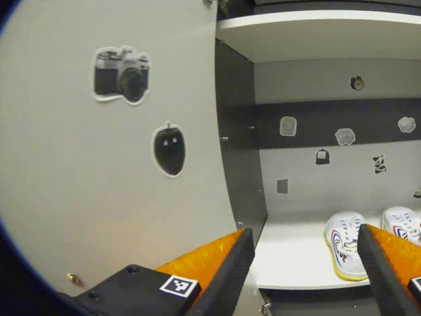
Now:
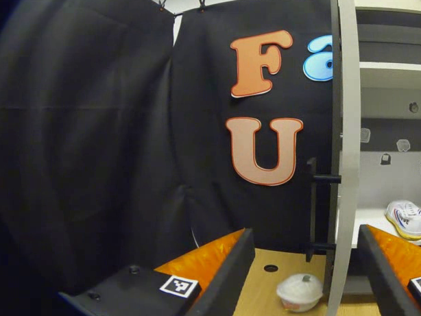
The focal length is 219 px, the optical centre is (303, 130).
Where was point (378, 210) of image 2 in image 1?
[315, 225]
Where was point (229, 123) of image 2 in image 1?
hidden
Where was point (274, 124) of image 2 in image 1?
hidden
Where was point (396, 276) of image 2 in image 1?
on the gripper
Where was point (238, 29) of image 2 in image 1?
hidden
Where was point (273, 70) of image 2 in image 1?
hidden
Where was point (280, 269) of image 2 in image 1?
hidden
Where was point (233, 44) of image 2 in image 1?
hidden
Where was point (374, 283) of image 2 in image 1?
on the gripper
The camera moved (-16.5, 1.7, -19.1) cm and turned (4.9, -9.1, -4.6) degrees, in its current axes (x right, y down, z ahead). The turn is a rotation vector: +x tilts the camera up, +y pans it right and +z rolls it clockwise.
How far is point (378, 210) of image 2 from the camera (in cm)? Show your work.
Match in image 1: (315, 225)
Lens distortion: too large to triangulate
Estimated depth ≈ 67.6 cm
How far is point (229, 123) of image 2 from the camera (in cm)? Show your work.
Match in image 1: hidden, so can't triangulate
Estimated depth ≈ 91.3 cm
